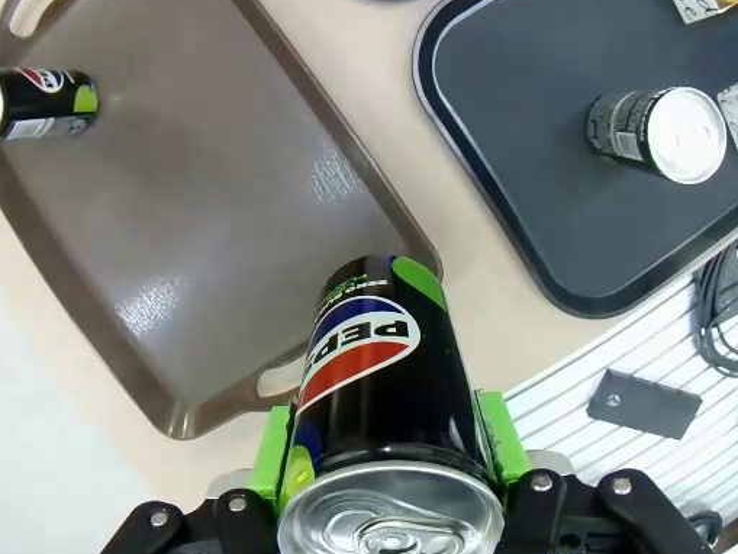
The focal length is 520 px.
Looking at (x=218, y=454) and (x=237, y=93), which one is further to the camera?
(x=218, y=454)

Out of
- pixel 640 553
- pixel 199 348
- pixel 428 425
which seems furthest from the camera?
pixel 199 348

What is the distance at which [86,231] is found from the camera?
0.402 m

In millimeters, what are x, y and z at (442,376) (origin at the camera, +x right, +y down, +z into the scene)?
(18, 24, 122)

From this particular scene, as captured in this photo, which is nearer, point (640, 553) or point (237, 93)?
point (640, 553)

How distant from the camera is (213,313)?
0.415 metres

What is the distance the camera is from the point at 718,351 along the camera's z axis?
54.2 cm

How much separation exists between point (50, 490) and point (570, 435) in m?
0.636

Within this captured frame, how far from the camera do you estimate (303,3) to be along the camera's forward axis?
341 mm

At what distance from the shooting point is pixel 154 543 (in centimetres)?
8.5

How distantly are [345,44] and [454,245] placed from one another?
0.550 ft

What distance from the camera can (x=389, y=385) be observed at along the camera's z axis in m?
0.116

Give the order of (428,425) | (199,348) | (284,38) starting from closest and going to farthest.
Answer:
(428,425)
(284,38)
(199,348)

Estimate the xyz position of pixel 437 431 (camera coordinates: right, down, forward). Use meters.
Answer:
(0.014, 0.031, 0.103)

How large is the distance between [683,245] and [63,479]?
2.190 ft

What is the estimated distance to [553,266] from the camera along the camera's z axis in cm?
38.3

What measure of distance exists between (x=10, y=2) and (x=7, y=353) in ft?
1.129

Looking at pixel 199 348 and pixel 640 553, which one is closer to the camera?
pixel 640 553

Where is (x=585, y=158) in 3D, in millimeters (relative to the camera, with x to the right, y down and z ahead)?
(160, -88, 359)

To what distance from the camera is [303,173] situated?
37.7cm

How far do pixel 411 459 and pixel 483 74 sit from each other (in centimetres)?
31.6

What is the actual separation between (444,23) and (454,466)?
0.326m

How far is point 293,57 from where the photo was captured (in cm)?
35.0
